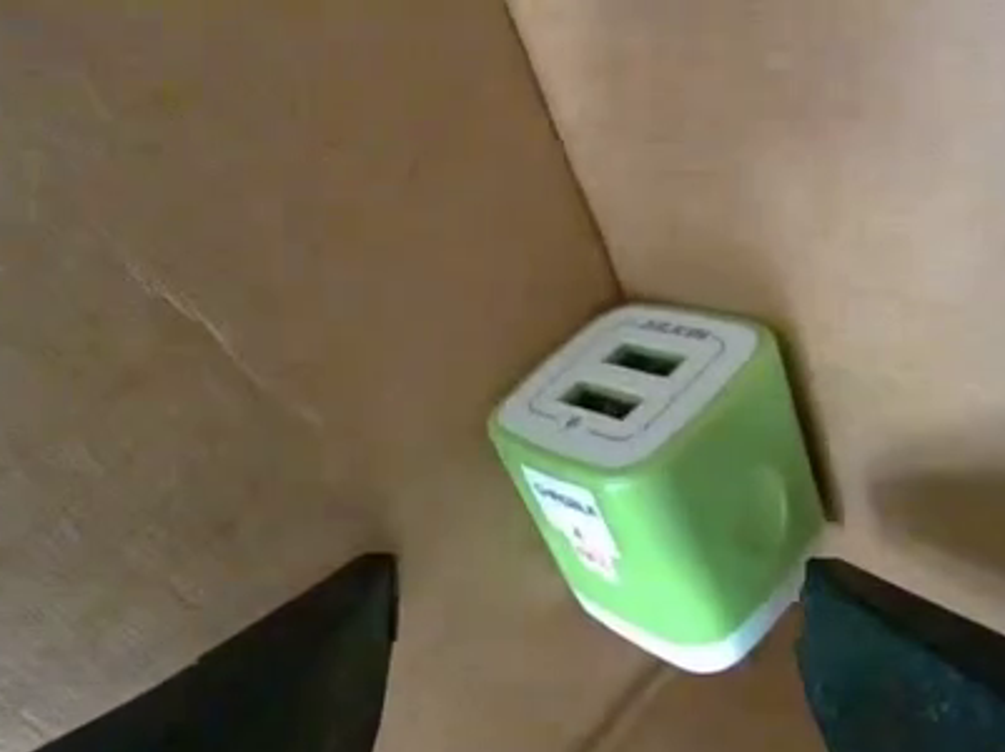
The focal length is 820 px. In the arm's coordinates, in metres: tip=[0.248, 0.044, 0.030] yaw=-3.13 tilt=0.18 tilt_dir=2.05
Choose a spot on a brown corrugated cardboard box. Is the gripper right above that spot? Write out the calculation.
Brown corrugated cardboard box: pixel (101, 302)
Going straight down, the gripper lands at: (593, 580)
Gap right in the image ≈ -0.054 m
Gap up in the image ≈ 0.043 m
Image right, in the arm's axes = (cos(yaw), sin(yaw)) = (cos(-3.13), sin(-3.13)) = (-1.000, -0.012)
Image up, in the arm's axes = (-sin(yaw), cos(yaw)) = (0.012, -1.000)
Move = gap right · image right + gap up · image up = -0.054 · (-1.000, -0.012) + 0.043 · (0.012, -1.000) = (0.055, -0.042) m
Goal = tip + move = (0.248, 0.044) + (0.055, -0.042) = (0.303, 0.002) m
Length of the move = √(0.055² + (-0.042)²) = 0.069 m
Lined up (within 0.02 m)? 0.069 ≥ 0.02, so no
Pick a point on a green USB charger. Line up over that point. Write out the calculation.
Green USB charger: pixel (662, 485)
Going straight down, the gripper lands at: (593, 580)
Gap right in the image ≈ 0.005 m
Gap up in the image ≈ 0.021 m
Image right, in the arm's axes = (cos(yaw), sin(yaw)) = (cos(-3.13), sin(-3.13)) = (-1.000, -0.012)
Image up, in the arm's axes = (-sin(yaw), cos(yaw)) = (0.012, -1.000)
Move = gap right · image right + gap up · image up = 0.005 · (-1.000, -0.012) + 0.021 · (0.012, -1.000) = (-0.005, -0.021) m
Goal = tip + move = (0.248, 0.044) + (-0.005, -0.021) = (0.243, 0.023) m
Length of the move = √((-0.005)² + (-0.021)²) = 0.022 m
Lined up to begin with (within 0.02 m)? 0.022 ≥ 0.02, so no
